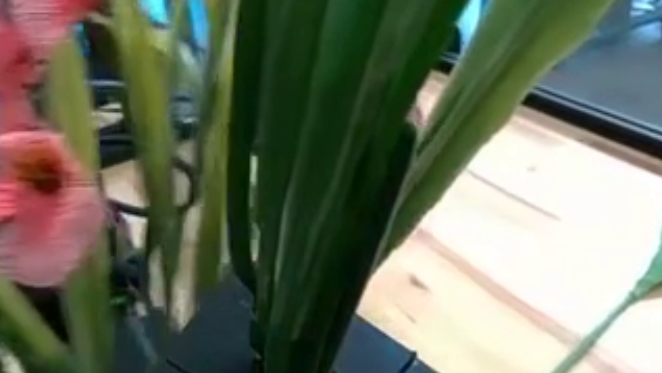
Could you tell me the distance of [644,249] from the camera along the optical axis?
0.556m

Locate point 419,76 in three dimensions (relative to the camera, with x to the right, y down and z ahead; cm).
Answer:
(0.8, -1.1, 6.8)

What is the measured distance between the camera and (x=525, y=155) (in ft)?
2.273

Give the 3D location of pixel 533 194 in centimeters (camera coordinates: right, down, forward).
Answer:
(17.4, 0.7, 63.4)

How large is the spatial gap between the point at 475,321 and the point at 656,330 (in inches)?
4.39

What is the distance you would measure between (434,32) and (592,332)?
17.73 inches

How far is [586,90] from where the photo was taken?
2717 millimetres

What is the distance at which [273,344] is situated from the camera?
0.079 metres

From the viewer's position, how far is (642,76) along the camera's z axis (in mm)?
2787

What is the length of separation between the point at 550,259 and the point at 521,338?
9.4cm

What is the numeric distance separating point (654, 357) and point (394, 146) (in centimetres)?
45.1

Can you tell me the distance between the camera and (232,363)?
73mm

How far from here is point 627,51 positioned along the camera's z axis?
2.994 metres

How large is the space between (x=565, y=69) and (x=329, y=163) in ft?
9.881

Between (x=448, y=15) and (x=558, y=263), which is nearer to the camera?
(x=448, y=15)

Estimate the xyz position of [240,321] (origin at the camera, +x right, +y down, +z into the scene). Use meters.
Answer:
(-0.011, 0.017, 0.084)

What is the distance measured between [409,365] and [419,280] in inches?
18.66

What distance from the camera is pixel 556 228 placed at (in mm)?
588

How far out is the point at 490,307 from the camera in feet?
1.674
